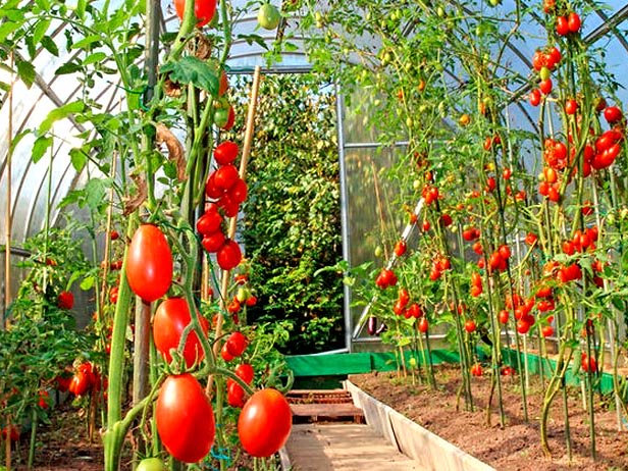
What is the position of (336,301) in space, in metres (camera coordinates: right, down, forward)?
(0.24, 0.70, 7.74)

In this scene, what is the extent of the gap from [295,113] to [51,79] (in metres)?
3.50

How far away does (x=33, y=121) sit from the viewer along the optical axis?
5413 mm

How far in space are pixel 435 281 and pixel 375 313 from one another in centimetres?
56

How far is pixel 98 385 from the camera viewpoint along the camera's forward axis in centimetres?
332

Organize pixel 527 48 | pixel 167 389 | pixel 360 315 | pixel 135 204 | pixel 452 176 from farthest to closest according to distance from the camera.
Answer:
pixel 360 315 → pixel 527 48 → pixel 452 176 → pixel 135 204 → pixel 167 389

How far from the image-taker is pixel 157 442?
3.04 ft

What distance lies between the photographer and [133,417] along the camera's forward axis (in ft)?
2.67

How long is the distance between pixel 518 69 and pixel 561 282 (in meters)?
3.51

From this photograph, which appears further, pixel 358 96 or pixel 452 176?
pixel 358 96

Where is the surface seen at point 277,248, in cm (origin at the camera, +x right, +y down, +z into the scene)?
(-39, 14, 780)

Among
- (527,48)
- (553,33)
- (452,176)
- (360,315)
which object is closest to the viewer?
(553,33)

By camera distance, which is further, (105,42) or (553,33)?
(553,33)

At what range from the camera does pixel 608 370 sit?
443cm

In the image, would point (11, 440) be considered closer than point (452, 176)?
Yes

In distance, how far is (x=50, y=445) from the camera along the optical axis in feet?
11.4

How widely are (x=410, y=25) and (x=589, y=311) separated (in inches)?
161

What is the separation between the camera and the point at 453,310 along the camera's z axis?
4.56m

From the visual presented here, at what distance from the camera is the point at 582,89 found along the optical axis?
2.73 metres

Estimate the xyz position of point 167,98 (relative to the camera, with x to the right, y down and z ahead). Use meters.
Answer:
(-0.21, -0.19, 1.03)

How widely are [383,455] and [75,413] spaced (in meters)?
1.97

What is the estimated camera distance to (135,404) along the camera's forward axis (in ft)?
2.93

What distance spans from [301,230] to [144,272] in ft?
23.3
